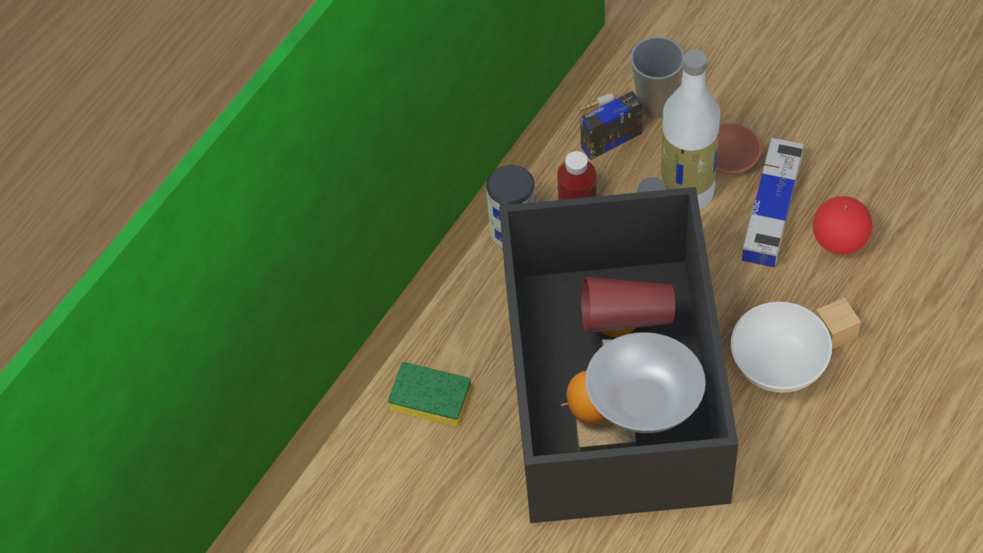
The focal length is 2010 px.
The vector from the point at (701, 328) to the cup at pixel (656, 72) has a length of 0.5 metres.
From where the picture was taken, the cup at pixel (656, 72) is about 2.9 metres away.
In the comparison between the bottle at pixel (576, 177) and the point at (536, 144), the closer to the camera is the bottle at pixel (576, 177).
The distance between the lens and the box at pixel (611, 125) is 2.8 metres.
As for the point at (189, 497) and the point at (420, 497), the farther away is the point at (189, 497).
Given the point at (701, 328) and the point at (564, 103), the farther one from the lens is the point at (564, 103).
